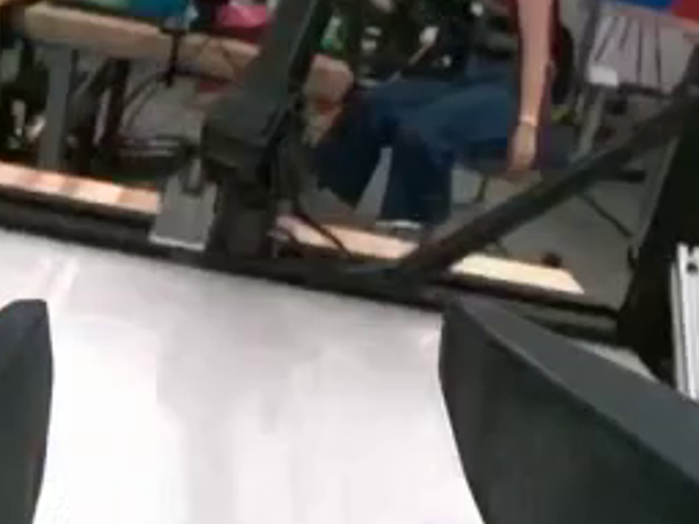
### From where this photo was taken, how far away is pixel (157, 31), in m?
1.781

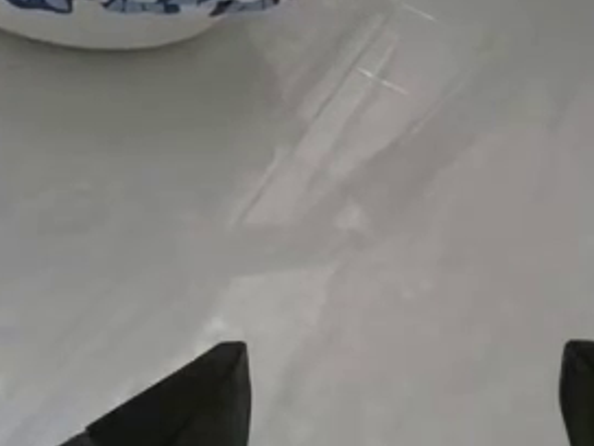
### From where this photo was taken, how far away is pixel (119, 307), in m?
0.195

